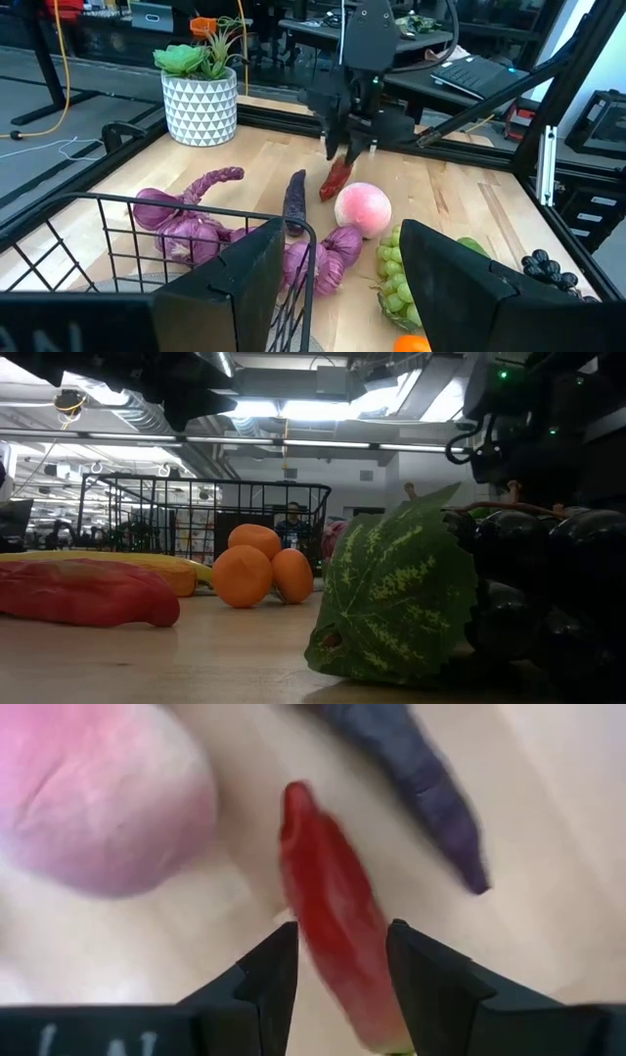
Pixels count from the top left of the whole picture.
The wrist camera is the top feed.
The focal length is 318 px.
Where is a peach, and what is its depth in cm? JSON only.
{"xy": [362, 208], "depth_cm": 41.2}
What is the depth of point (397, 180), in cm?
59.2
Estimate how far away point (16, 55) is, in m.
3.756
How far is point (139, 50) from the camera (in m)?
3.508
